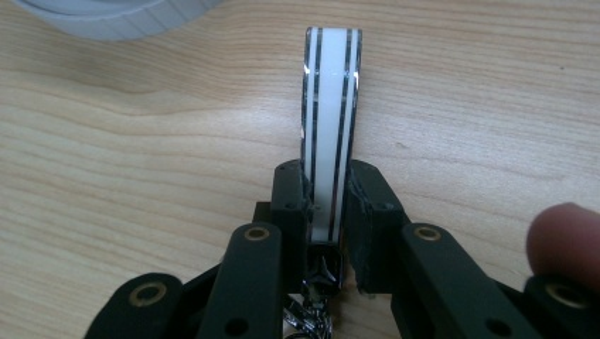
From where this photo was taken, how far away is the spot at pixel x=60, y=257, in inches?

I'd say 5 in.

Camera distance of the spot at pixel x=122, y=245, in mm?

I'd say 127 mm.

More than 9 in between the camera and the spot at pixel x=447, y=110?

Nope

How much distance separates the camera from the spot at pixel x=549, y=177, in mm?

That's 102 mm.

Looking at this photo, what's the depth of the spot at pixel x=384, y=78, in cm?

About 11 cm.

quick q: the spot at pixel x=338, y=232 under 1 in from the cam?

Nope

